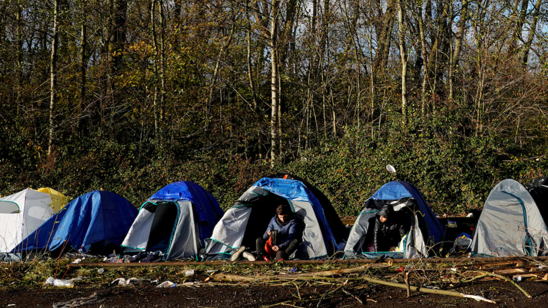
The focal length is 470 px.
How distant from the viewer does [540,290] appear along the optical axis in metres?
5.64

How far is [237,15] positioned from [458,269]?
15.2 m

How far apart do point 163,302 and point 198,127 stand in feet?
42.9

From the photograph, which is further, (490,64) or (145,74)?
(145,74)

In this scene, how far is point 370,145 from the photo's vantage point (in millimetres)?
14523

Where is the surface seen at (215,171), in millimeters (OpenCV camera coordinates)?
(-1916, 568, 15273)

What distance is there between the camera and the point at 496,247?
7660 millimetres

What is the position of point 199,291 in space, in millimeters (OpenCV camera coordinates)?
(-979, 1818, 6156)

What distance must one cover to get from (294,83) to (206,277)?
10940 mm

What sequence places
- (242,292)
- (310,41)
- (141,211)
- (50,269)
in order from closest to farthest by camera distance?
(242,292)
(50,269)
(141,211)
(310,41)

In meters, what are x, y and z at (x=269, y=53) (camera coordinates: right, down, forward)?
(-0.17, -4.08, 18.98)

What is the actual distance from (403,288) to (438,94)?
11.1m

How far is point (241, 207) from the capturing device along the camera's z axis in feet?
28.1

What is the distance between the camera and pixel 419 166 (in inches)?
533

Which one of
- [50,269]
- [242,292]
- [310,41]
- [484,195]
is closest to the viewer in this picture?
[242,292]

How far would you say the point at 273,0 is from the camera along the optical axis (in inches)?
625

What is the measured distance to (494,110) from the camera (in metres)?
14.7

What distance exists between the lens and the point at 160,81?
1728cm

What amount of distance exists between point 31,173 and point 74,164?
129cm

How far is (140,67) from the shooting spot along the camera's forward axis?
1841 centimetres

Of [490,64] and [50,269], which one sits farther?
[490,64]

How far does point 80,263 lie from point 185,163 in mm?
7988
